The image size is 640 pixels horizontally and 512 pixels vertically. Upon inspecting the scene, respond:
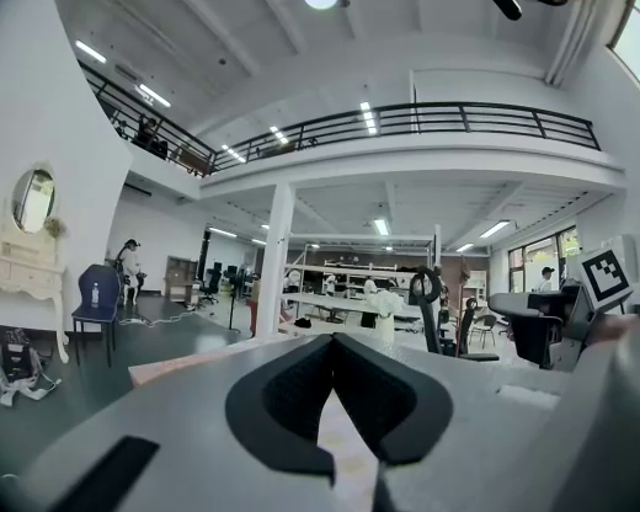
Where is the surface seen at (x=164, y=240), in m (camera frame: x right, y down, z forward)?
(-4.054, -0.320, 4.097)

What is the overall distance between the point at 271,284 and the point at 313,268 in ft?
2.014

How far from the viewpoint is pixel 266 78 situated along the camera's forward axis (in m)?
3.684

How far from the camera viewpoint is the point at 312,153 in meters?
2.409

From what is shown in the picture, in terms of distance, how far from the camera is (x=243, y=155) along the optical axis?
385.8cm

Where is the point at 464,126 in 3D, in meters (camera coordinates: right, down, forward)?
(2.036, -1.812, 1.818)

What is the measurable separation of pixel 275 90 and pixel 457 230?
19.271ft

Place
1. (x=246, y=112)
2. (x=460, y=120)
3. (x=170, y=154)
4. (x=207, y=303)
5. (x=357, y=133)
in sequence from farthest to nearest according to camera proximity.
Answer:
1. (x=207, y=303)
2. (x=246, y=112)
3. (x=170, y=154)
4. (x=357, y=133)
5. (x=460, y=120)

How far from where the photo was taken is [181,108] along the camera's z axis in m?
4.683

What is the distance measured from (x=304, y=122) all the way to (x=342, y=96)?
9.698 feet

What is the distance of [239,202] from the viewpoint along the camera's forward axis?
4393 millimetres

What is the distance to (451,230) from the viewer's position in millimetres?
4208

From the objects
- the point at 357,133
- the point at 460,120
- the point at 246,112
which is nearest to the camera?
the point at 460,120

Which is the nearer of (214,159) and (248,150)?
(248,150)

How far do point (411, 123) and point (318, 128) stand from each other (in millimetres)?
1564

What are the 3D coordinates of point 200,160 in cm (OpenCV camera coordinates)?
(-289.6, -220.2, 370.0)

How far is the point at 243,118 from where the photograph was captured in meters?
5.519

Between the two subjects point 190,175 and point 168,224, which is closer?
point 190,175

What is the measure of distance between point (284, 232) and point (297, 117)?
17.162ft

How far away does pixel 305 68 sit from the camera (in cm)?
320.3

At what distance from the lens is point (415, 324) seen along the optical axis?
2397mm

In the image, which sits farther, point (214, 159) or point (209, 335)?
point (214, 159)

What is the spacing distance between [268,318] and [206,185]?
311.5 cm
